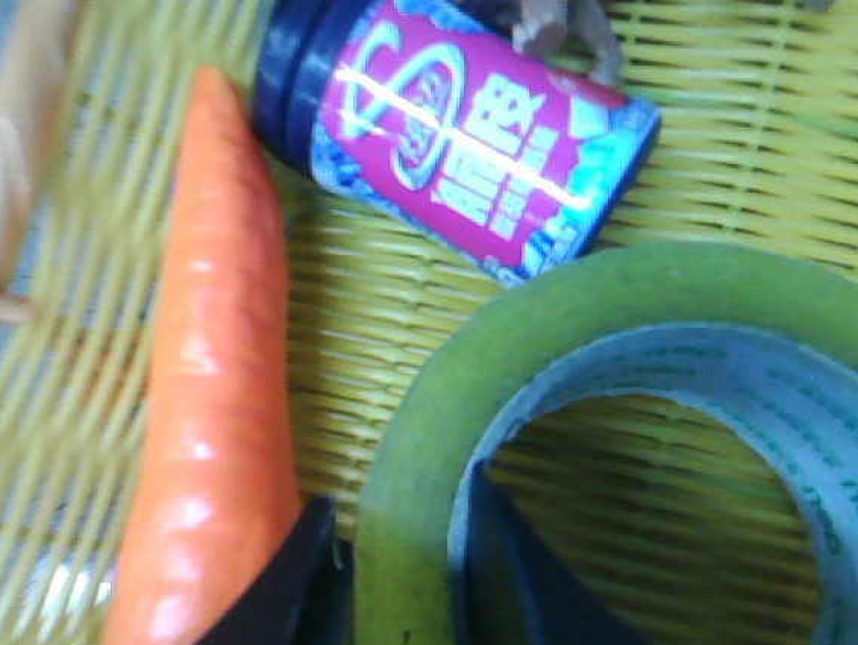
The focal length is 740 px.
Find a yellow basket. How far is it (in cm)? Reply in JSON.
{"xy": [767, 160], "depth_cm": 18.0}
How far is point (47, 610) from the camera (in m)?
0.154
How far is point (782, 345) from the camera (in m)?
0.115
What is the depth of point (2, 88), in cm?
15.0
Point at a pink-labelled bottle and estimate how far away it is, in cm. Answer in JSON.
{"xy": [410, 110], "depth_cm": 15.4}
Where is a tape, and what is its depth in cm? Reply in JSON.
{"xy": [760, 340], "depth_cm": 11.6}
